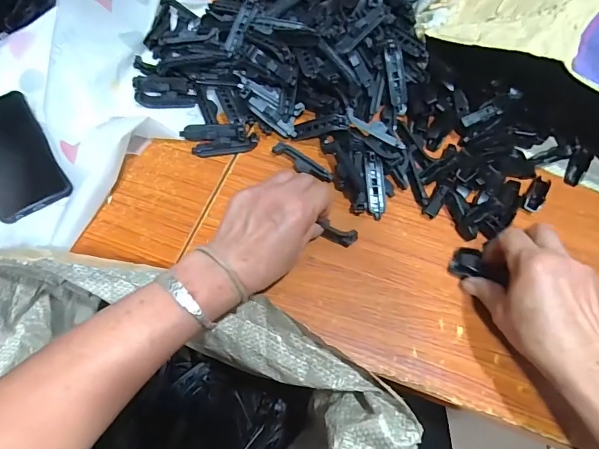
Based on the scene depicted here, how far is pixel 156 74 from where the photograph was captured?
0.474 metres

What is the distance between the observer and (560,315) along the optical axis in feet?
0.939

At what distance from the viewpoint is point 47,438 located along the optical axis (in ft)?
0.796

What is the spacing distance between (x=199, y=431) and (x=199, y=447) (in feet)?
0.055

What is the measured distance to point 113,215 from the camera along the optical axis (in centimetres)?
41.6

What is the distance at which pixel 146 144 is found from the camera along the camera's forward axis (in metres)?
0.459

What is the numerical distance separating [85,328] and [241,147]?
0.819ft

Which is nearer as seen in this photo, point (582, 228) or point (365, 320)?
point (365, 320)

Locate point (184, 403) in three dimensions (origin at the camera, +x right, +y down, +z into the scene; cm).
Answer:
(-14.3, 22.1, 48.4)

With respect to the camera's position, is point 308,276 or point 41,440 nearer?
point 41,440

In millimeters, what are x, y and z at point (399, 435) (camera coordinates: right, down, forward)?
(79, 168, 311)

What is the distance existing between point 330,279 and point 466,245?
147mm

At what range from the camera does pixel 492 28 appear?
39.6cm

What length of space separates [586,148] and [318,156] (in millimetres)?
308

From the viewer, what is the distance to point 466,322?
1.218ft

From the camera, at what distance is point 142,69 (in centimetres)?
50.7

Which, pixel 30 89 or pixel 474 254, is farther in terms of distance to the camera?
pixel 30 89

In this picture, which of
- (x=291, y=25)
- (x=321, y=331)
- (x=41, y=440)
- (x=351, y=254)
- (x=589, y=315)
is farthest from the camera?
(x=291, y=25)

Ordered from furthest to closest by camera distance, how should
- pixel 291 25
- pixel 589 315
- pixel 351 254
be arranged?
1. pixel 291 25
2. pixel 351 254
3. pixel 589 315

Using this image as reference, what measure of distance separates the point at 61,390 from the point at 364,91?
1.344 ft

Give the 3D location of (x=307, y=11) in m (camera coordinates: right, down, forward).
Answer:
(0.010, -0.268, 0.492)

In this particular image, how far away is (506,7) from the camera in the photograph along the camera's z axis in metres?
0.417

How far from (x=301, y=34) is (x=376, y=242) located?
0.241 m
